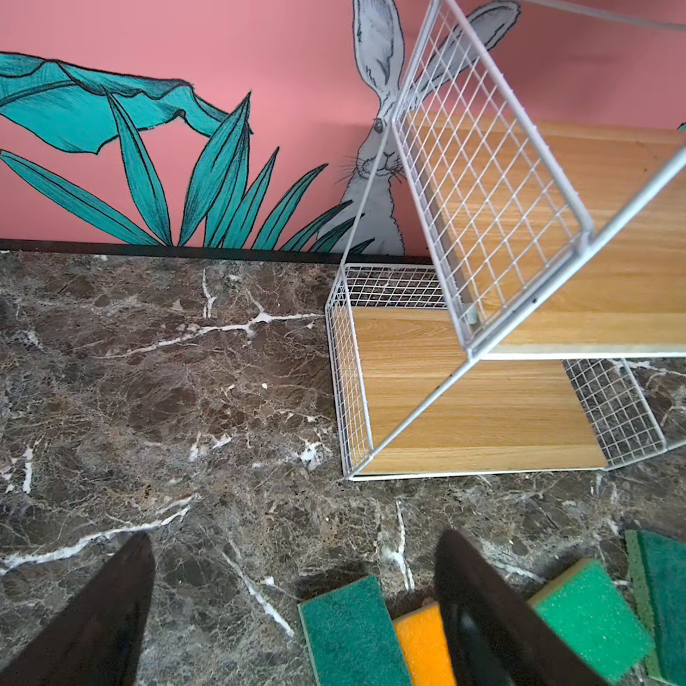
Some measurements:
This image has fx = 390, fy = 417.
In the gripper's forward direction, the gap from the tips to the table green sponge at (582, 608) measures 138 mm.
The drawn rabbit at (377, 24) lies ahead of the gripper tips, along the gripper axis, by 369 mm.
To line the gripper up with the table green sponge at (582, 608) in its own frame, it must move 272 mm down.
The Euclidean distance from the gripper fingertips to the orange sponge at (422, 639) is 308 mm.
Lining the jaws up with the drawn rabbit at (377, 24) requires a translation of 84 mm right and 164 mm up.
Measured left/right from the fingertips, the bottom board at (506, 420) sits 247 mm right.
Seen from the wrist camera, the table green sponge at (582, 608) is offset from the fingertips by 263 mm right.
